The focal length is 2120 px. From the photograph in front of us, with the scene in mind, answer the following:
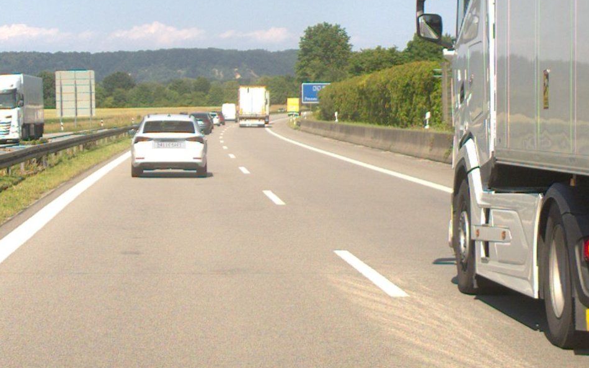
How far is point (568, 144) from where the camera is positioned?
1336 centimetres

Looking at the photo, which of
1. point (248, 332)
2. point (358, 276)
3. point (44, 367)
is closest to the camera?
point (44, 367)

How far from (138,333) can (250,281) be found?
4355 mm

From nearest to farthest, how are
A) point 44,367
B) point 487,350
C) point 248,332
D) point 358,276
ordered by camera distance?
point 44,367
point 487,350
point 248,332
point 358,276

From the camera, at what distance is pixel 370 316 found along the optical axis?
15345mm

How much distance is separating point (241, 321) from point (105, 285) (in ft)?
10.2

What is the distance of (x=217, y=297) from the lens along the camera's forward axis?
16806mm

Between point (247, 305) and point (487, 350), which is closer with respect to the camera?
point (487, 350)

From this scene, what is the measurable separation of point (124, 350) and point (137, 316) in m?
2.06

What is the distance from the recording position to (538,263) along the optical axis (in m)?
14.7

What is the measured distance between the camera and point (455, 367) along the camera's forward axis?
12482 mm

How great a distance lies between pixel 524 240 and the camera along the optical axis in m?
15.2

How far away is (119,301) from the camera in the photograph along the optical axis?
54.0 feet

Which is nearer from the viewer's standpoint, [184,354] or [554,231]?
[184,354]

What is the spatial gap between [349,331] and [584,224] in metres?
2.00

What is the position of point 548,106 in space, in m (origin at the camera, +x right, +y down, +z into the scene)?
(1.67, -0.51, 14.11)

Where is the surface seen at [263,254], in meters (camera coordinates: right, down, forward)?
(-0.32, 0.72, 21.93)

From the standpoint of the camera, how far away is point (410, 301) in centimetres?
1665

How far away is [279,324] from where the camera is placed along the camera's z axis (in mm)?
14715

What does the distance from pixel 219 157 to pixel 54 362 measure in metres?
34.2

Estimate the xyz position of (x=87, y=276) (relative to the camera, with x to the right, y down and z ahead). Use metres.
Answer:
(-1.83, 0.82, 18.80)

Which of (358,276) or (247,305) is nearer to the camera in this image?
(247,305)

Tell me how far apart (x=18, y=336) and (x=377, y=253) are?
29.3 ft
